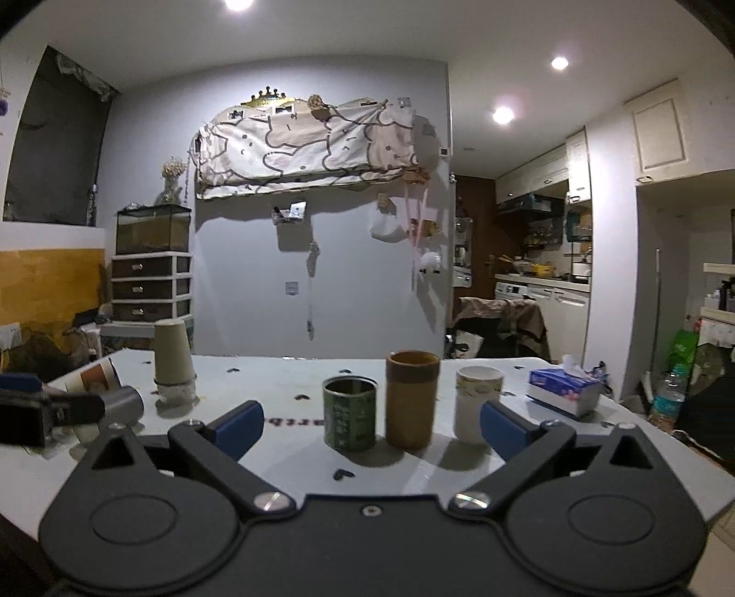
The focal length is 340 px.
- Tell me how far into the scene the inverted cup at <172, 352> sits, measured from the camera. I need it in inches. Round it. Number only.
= 19
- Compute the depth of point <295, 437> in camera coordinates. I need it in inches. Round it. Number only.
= 18
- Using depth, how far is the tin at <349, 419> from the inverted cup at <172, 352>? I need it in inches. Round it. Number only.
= 13
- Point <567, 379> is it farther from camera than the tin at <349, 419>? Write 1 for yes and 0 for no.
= 1
